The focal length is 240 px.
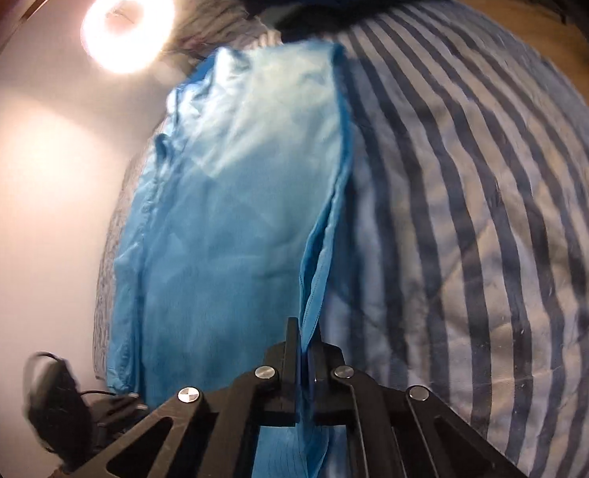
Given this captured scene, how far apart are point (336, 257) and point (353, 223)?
0.023 meters

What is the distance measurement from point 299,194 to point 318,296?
8.8cm

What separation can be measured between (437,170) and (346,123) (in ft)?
0.254

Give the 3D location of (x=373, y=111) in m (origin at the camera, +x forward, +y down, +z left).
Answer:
(0.158, -0.095, -0.058)

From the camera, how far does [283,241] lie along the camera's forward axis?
0.172m

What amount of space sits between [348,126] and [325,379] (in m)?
0.162

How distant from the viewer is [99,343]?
442 mm

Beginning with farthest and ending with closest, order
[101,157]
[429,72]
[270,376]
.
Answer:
[101,157] > [429,72] > [270,376]

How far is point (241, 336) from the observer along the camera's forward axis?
6.48 inches

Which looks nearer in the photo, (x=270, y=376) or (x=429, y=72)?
(x=270, y=376)

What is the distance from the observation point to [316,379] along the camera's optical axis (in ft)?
0.244

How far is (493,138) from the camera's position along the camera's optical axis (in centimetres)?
10.1

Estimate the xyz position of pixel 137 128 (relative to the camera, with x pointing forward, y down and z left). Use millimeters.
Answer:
(785, -462, 643)

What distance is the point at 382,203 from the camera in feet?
0.457

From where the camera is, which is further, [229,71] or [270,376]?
[229,71]

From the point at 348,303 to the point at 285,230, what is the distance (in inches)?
2.71

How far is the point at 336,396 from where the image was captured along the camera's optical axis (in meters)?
0.068

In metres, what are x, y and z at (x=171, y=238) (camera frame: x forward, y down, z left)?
(0.259, -0.002, 0.142)

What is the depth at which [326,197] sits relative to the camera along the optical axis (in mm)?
157

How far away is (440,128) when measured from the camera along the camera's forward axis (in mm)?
124

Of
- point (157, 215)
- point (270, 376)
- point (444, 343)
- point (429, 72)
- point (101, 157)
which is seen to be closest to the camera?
point (270, 376)

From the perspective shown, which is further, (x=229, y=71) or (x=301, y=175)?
(x=229, y=71)

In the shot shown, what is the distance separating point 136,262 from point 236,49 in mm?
467
